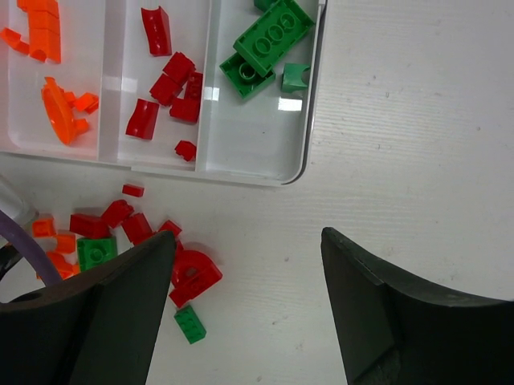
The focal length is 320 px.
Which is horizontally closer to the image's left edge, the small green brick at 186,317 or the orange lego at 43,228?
the orange lego

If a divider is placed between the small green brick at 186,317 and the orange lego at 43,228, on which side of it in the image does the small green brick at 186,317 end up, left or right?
right

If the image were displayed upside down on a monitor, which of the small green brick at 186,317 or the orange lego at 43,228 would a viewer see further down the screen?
the orange lego

